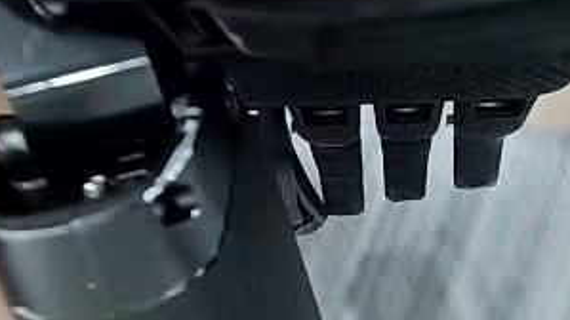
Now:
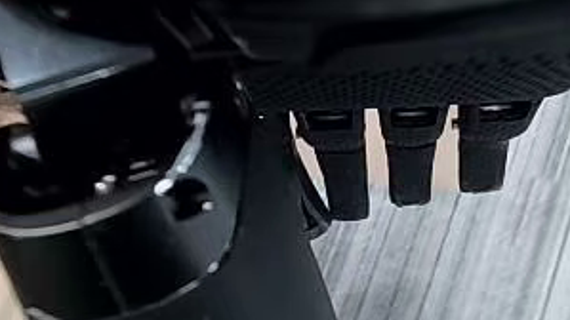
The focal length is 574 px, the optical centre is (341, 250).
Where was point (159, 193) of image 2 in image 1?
moved
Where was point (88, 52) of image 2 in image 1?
on the gripper
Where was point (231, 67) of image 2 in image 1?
on the gripper
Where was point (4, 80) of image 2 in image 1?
on the gripper
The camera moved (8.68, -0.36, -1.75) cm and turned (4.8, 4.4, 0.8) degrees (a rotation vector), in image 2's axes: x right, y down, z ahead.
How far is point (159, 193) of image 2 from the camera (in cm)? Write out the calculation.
Same point in image 1: it moved, so can't triangulate
Depth by eye: about 6.6 cm
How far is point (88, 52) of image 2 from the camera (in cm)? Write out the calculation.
Same point in image 1: it moves with the camera, so can't triangulate
Depth by eye: about 6.2 cm
